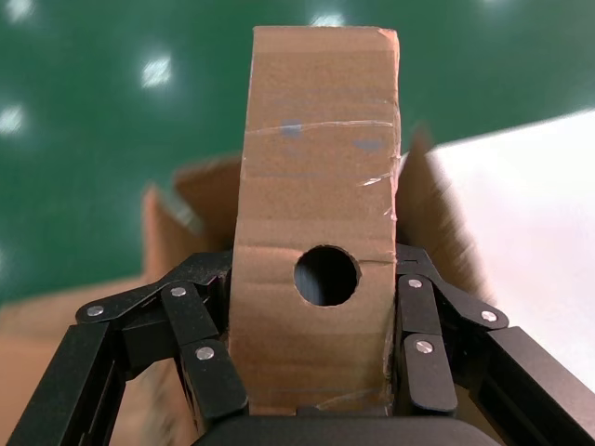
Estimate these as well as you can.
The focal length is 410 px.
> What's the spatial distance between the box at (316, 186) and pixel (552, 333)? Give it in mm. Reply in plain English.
The distance separating the box at (316, 186) and pixel (552, 333) is roughly 489 mm.
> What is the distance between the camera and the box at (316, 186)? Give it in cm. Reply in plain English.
Measured from the camera, the box at (316, 186) is 13.3 cm away.
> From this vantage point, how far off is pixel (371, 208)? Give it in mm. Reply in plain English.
Pixel (371, 208) is at a depth of 131 mm.
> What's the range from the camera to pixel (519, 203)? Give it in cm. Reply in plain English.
Pixel (519, 203) has a depth from the camera of 53.5 cm.
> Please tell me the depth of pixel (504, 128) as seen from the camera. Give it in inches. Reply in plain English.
In this image, the depth of pixel (504, 128) is roughly 22.4 in.
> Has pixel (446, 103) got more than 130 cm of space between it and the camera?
nope
